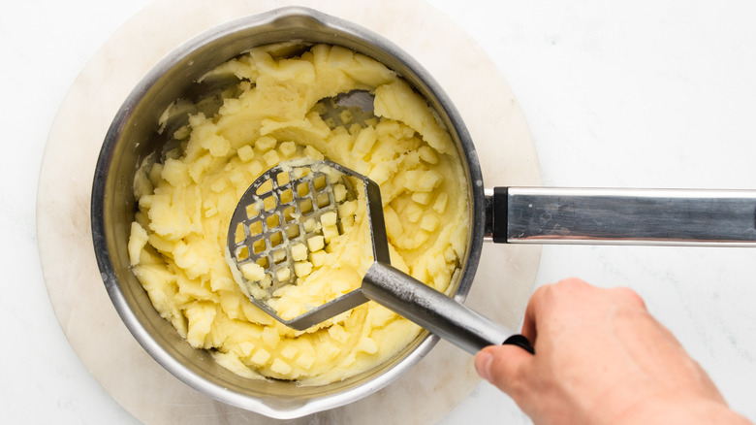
Measured across, the pot rim comes to 18.7 cm.
The pot rim lies at roughly 41.4 cm from the camera.
